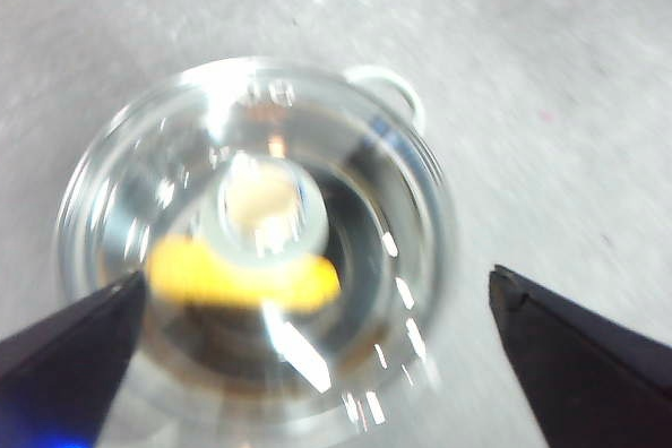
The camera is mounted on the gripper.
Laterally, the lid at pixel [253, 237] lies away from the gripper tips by three centimetres left.
